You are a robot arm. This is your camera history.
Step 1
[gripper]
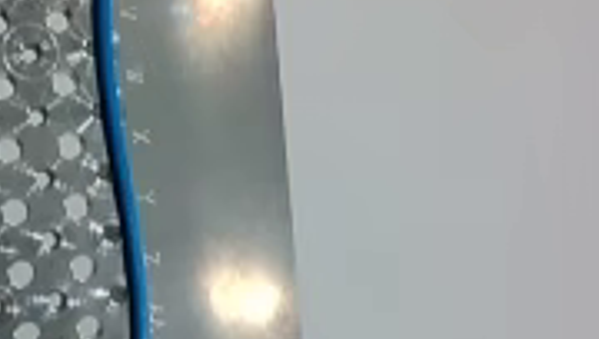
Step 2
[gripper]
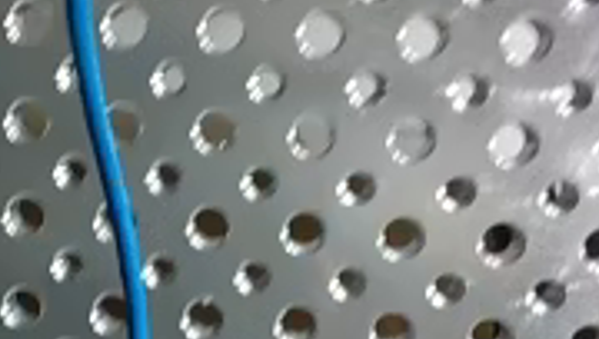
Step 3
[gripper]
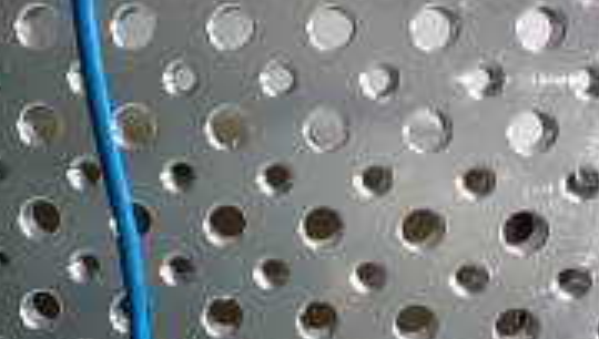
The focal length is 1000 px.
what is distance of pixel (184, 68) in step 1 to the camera 330 mm
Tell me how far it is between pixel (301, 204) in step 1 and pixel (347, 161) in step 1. 24 mm
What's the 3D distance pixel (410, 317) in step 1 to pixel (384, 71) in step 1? 90 mm
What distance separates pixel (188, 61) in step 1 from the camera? 330 mm
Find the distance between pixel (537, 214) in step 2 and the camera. 215 mm
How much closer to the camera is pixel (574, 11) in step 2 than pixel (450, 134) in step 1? 172 mm
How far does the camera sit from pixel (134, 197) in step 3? 210 mm
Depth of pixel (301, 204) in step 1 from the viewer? 359 mm
